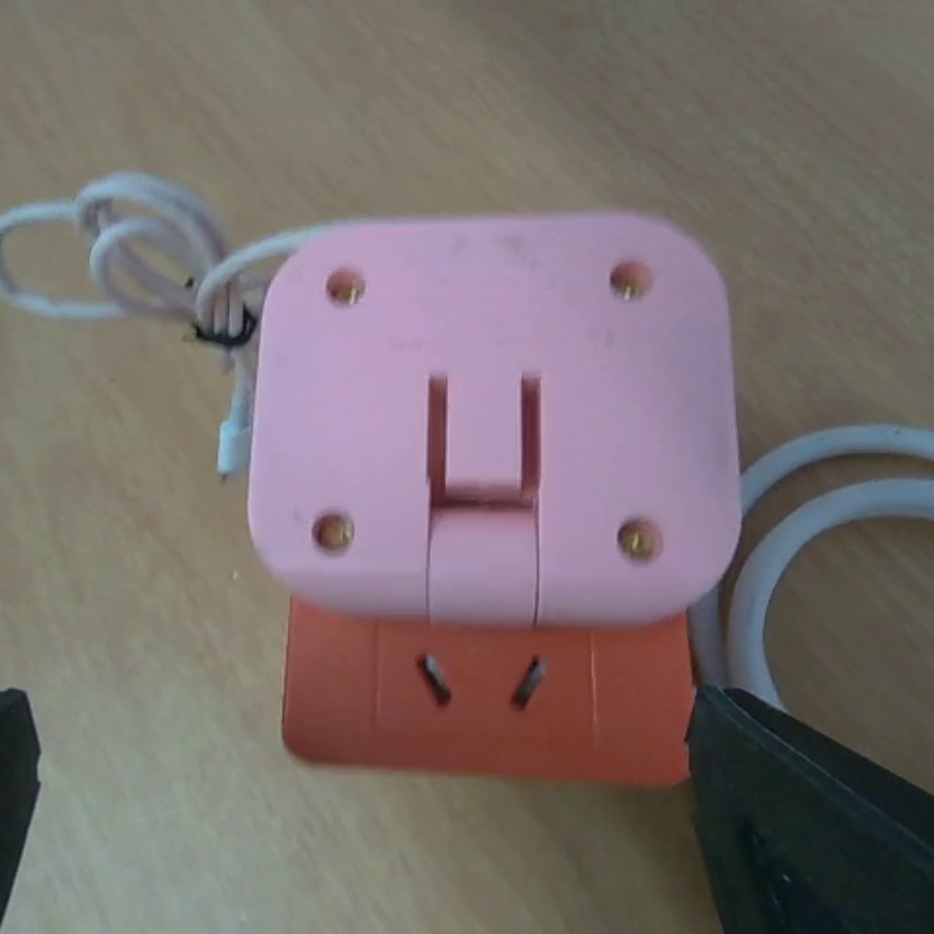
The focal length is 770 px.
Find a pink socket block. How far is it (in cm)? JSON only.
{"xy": [501, 407], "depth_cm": 10.4}
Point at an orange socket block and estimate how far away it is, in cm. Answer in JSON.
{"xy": [539, 701], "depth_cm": 10.7}
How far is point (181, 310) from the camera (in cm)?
15.4
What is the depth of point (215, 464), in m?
0.228
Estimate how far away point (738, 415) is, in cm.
20.9
